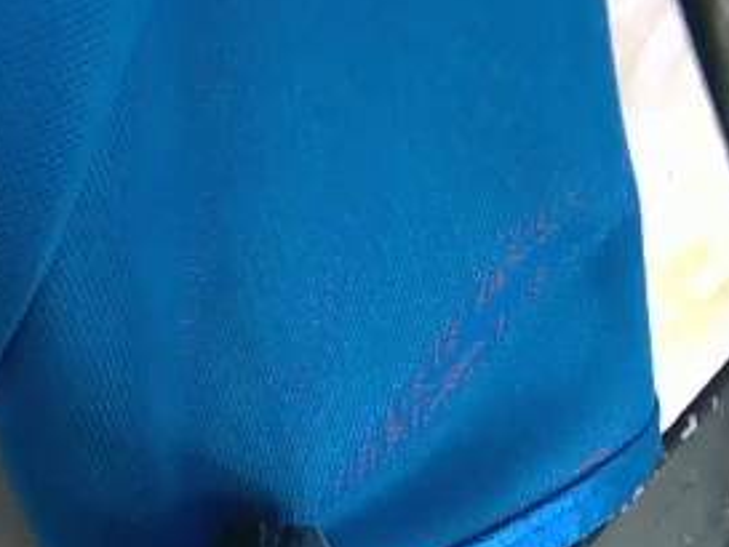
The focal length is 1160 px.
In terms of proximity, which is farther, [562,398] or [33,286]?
[562,398]

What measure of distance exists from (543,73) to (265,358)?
4.9 centimetres

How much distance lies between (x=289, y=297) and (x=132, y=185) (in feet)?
0.089

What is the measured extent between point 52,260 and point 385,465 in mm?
61

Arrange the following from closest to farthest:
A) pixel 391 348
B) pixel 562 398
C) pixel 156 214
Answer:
pixel 156 214 < pixel 391 348 < pixel 562 398

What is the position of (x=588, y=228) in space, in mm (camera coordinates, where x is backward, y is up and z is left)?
(-155, 6, -29)

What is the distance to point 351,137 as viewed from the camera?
0.425 ft

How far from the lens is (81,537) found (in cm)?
11.4

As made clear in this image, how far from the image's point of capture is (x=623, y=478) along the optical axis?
173 mm

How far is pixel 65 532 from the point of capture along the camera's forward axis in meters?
0.113

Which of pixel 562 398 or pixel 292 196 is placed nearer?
pixel 292 196

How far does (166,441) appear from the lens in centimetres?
11.8

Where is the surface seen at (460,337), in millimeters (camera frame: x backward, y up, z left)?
(-148, -8, -12)

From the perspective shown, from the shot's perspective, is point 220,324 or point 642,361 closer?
point 220,324

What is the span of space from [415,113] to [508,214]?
0.021 metres

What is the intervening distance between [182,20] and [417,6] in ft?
0.102

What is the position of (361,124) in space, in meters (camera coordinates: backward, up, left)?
(-0.130, 0.016, 0.001)

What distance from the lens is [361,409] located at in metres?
0.141

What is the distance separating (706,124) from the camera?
0.229m

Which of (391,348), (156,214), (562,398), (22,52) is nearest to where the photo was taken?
(22,52)

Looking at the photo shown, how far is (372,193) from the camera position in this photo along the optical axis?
134 mm

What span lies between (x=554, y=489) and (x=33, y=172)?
0.324 feet

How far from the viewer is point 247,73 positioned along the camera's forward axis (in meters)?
0.118
